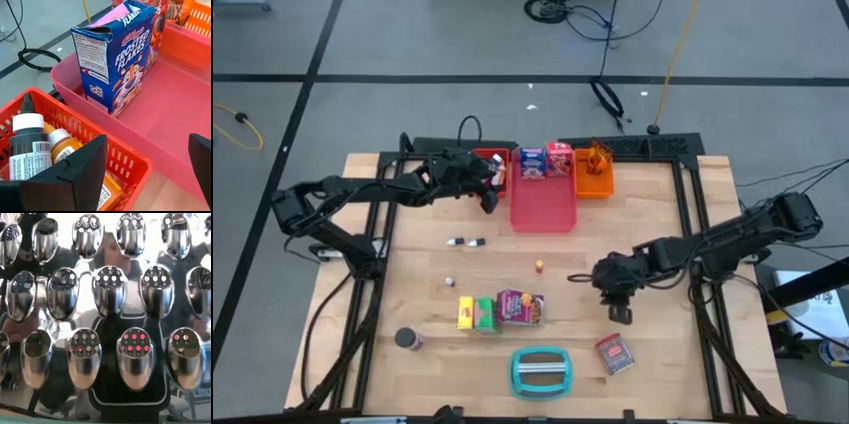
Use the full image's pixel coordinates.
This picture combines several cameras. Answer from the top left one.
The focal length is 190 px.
Give the horizontal offset in the image from the fingertips to the blue-white box @ (116, 55). Measure in centimetres. About 2.2 cm to the left.
To aim straight at the blue-white box @ (116, 55), how far up or down in the end effector's frame should the gripper travel (centimetres)? Estimate: 4.1 cm up.
How much more forward travel do the fingers need to be level with the blue-white box @ (116, 55) (centimetres)? Roughly 7.9 cm.
